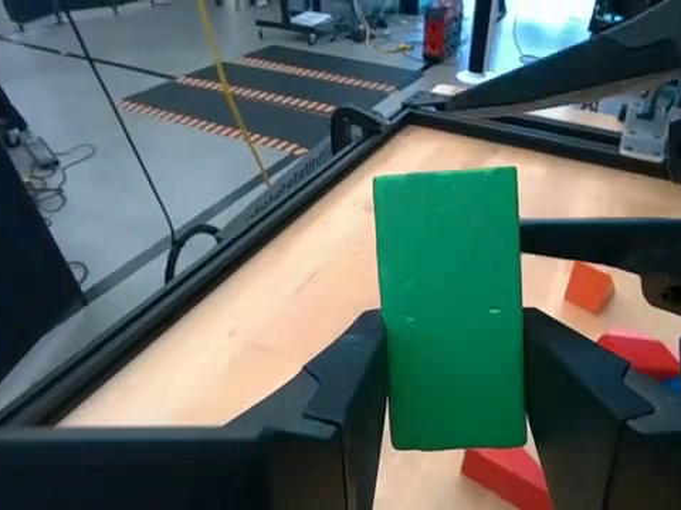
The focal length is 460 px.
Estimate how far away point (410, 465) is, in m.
0.27
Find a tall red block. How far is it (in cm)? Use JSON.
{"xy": [501, 468], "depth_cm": 24.3}
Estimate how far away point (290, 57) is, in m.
3.78
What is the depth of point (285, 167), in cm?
229.7
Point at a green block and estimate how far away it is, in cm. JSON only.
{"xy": [447, 211], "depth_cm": 9.7}
